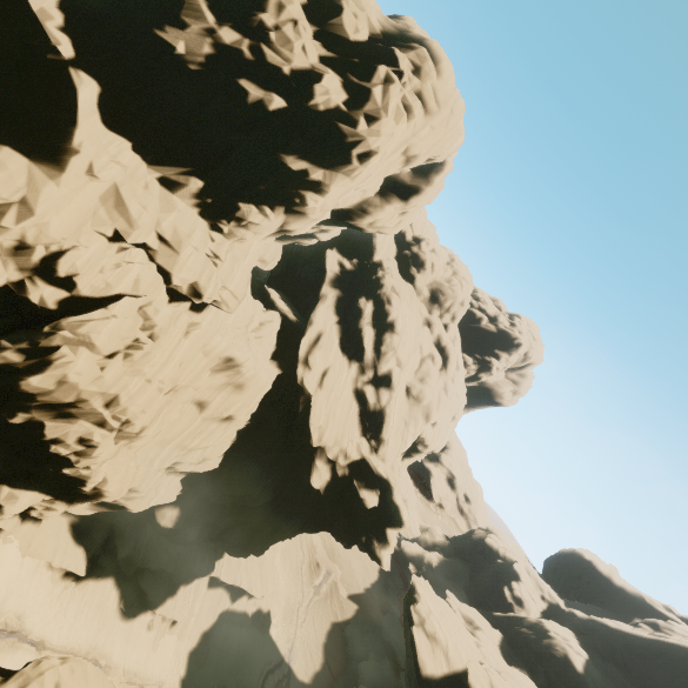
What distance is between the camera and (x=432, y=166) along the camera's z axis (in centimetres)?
2892

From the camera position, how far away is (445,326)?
48.7m

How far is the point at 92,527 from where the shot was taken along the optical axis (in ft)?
92.0

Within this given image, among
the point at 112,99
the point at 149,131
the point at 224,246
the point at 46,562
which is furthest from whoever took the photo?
the point at 46,562

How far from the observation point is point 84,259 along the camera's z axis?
15.0m

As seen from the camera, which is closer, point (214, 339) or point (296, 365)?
point (214, 339)

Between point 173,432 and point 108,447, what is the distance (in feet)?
17.5

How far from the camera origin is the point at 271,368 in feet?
101

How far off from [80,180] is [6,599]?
24170 millimetres

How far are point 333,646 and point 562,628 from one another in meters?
34.6

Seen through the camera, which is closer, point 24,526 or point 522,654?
point 24,526

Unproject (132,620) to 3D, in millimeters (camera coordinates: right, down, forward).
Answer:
(-16104, 20974, 28540)

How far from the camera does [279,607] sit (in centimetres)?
4674

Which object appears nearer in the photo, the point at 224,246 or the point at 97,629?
the point at 224,246

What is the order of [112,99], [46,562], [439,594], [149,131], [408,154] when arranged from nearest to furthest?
[112,99]
[149,131]
[408,154]
[46,562]
[439,594]

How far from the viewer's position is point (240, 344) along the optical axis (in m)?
27.7

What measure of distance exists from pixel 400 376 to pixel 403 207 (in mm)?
17886

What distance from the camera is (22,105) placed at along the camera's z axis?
14.9 metres

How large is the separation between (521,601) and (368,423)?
49.0m

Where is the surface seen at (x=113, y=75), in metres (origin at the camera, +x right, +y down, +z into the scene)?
(-9.78, -11.40, 15.63)

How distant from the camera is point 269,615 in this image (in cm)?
4325

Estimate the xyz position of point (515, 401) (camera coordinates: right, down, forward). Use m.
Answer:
(33.01, 10.99, 73.28)

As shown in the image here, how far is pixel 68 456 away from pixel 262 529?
20073 mm
